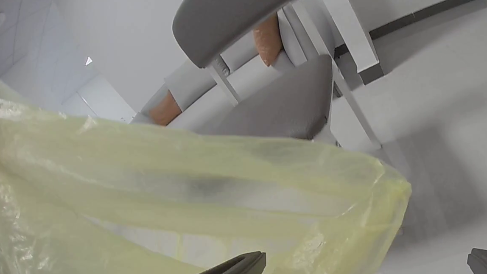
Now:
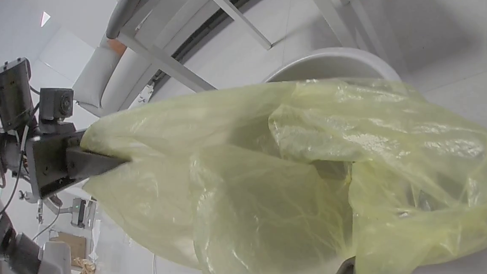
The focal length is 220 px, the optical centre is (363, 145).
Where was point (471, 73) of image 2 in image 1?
[483, 242]
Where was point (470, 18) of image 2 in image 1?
[486, 183]
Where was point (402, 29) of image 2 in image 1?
[428, 189]
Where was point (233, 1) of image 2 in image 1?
hidden
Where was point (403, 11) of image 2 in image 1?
[429, 168]
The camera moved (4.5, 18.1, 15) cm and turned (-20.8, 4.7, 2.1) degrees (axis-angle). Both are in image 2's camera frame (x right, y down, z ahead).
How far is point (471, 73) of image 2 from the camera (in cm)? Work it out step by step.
Match in image 1: (483, 242)
Lens distortion: too large to triangulate
Depth: about 39.9 cm
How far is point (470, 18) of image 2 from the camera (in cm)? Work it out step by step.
Match in image 1: (486, 183)
Lens distortion: too large to triangulate
Depth: about 44.9 cm
